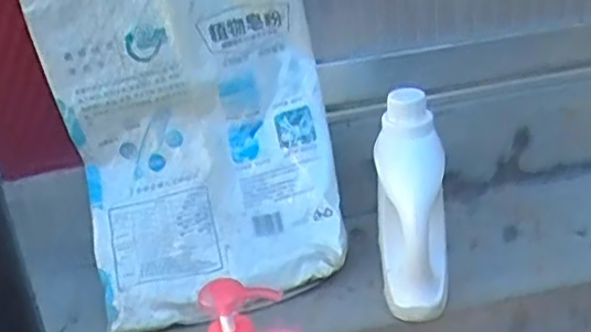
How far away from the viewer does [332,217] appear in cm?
99.5

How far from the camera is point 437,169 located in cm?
88.8

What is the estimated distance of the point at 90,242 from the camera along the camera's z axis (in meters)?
1.008

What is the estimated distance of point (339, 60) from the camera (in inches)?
45.76

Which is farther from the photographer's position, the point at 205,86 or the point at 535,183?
the point at 535,183

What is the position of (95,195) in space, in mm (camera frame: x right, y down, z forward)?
(-278, 41, 1012)

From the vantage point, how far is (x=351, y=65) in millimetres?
1179

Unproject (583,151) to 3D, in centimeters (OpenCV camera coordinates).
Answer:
(47.9, -2.4, 118.1)

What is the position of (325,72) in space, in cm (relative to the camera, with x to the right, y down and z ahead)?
(5.1, -15.7, 120.6)

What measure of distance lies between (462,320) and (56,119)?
600 mm

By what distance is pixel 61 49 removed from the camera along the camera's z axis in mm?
942

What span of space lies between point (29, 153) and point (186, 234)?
0.812 feet

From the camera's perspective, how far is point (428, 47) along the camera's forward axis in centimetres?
112.0

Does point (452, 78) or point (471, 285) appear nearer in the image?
point (471, 285)

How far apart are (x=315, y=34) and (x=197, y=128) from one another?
24.9cm

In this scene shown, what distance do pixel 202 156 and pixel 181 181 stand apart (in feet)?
0.152

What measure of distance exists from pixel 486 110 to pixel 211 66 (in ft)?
1.417

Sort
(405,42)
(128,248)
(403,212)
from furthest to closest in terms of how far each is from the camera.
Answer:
(405,42) → (128,248) → (403,212)

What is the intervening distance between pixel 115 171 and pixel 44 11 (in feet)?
0.779

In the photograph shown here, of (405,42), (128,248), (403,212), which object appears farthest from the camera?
(405,42)

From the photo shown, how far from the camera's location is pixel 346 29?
1101 millimetres

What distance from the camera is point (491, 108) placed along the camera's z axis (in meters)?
1.107
